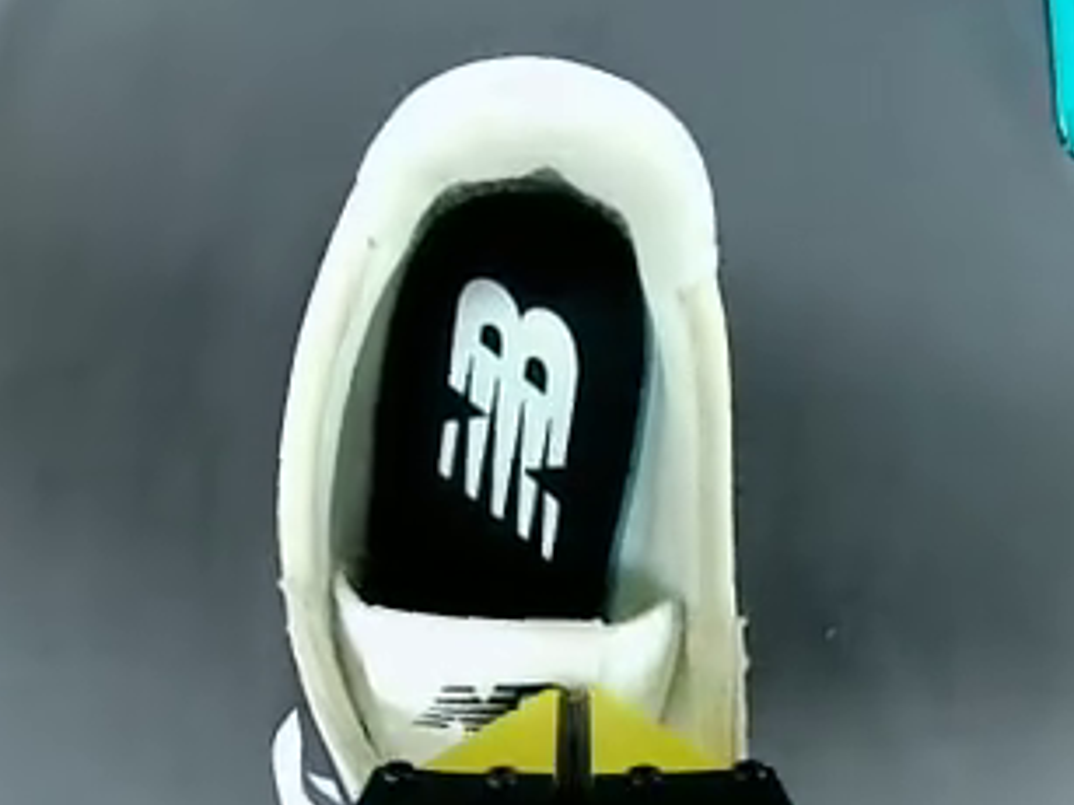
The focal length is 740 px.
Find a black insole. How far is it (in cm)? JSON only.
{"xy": [519, 316], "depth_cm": 15.9}
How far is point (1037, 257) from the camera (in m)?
0.224
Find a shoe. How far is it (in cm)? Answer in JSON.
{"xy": [505, 463], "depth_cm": 16.3}
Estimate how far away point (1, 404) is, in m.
0.171
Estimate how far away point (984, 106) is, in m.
0.217
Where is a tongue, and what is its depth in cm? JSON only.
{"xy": [435, 680], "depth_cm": 11.0}
